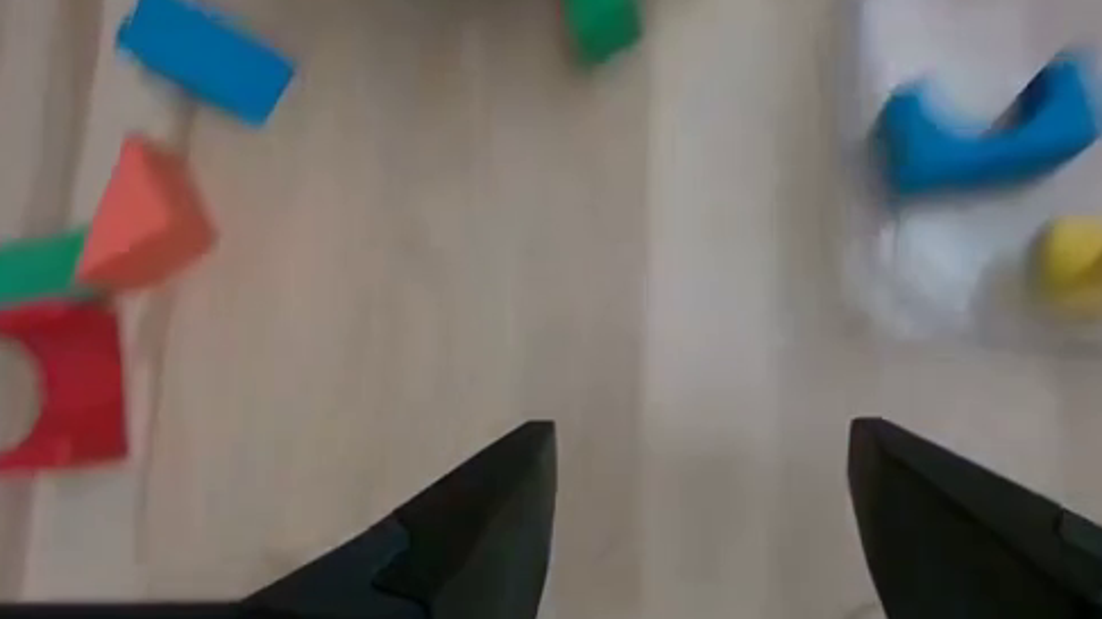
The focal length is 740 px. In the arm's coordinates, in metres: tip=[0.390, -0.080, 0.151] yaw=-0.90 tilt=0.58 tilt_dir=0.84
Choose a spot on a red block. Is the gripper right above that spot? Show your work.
Red block: pixel (66, 332)
Going straight down, the gripper lands at: (710, 465)
Offset right in the image ≈ -0.232 m
Offset up in the image ≈ 0.046 m
Image right, in the arm's axes = (cos(yaw), sin(yaw)) = (cos(-0.90), sin(-0.90)) = (0.622, -0.783)
Image up, in the arm's axes = (-sin(yaw), cos(yaw)) = (0.783, 0.622)
Move = offset right × image right + offset up × image up = -0.232 × (0.622, -0.783) + 0.046 × (0.783, 0.622) = (-0.108, 0.210) m
Goal = tip + move = (0.390, -0.080) + (-0.108, 0.210) = (0.282, 0.130) m
Distance to move = √((-0.108)² + 0.210²) = 0.236 m
Lined up (within 0.02 m)? 0.236 ≥ 0.02, so no
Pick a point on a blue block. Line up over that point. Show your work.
Blue block: pixel (182, 37)
Going straight down, the gripper lands at: (710, 465)
Offset right in the image ≈ -0.199 m
Offset up in the image ≈ 0.159 m
Image right, in the arm's axes = (cos(yaw), sin(yaw)) = (cos(-0.90), sin(-0.90)) = (0.622, -0.783)
Image up, in the arm's axes = (-sin(yaw), cos(yaw)) = (0.783, 0.622)
Move = offset right × image right + offset up × image up = -0.199 × (0.622, -0.783) + 0.159 × (0.783, 0.622) = (0.001, 0.255) m
Goal = tip + move = (0.390, -0.080) + (0.001, 0.255) = (0.391, 0.175) m
Distance to move = √(0.001² + 0.255²) = 0.255 m
Lined up to begin with (within 0.02 m)? 0.255 ≥ 0.02, so no
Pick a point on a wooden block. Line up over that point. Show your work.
Wooden block: pixel (153, 232)
Going straight down, the gripper lands at: (710, 465)
Offset right in the image ≈ -0.194 m
Offset up in the image ≈ 0.079 m
Image right, in the arm's axes = (cos(yaw), sin(yaw)) = (cos(-0.90), sin(-0.90)) = (0.622, -0.783)
Image up, in the arm's axes = (-sin(yaw), cos(yaw)) = (0.783, 0.622)
Move = offset right × image right + offset up × image up = -0.194 × (0.622, -0.783) + 0.079 × (0.783, 0.622) = (-0.059, 0.201) m
Goal = tip + move = (0.390, -0.080) + (-0.059, 0.201) = (0.331, 0.121) m
Distance to move = √((-0.059)² + 0.201²) = 0.209 m
Lined up to begin with (within 0.02 m)? 0.209 ≥ 0.02, so no
